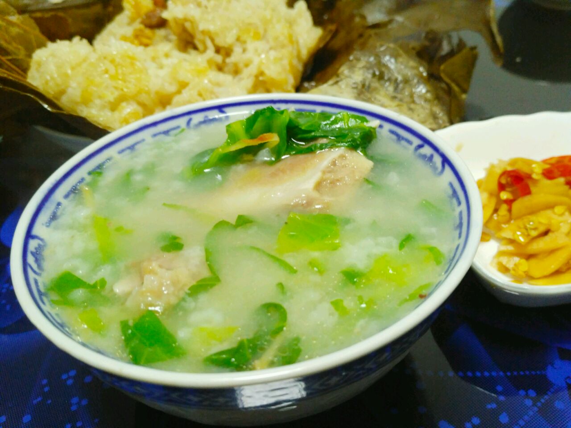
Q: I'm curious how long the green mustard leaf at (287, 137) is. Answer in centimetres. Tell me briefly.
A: I'd put the green mustard leaf at (287, 137) at 5.4cm.
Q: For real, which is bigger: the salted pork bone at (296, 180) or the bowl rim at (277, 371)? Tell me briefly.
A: The bowl rim is bigger in reality.
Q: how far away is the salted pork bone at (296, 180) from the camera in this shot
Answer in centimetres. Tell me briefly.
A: That's 17.7cm.
